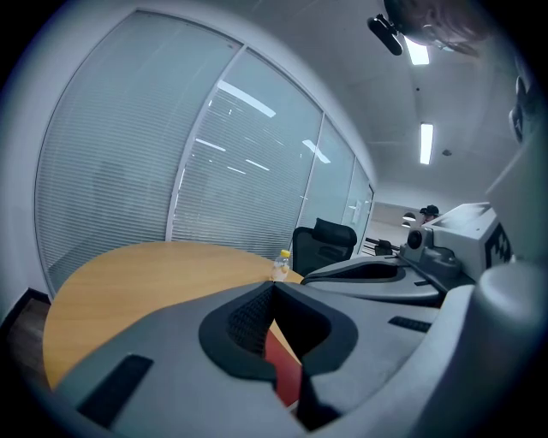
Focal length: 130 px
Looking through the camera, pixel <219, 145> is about 0.737 m away.
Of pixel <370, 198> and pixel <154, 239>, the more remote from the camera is pixel <370, 198>.
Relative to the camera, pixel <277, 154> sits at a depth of 1.009 m.
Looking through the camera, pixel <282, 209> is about 1.165 m away.
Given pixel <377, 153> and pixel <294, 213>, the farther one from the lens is pixel <377, 153>.
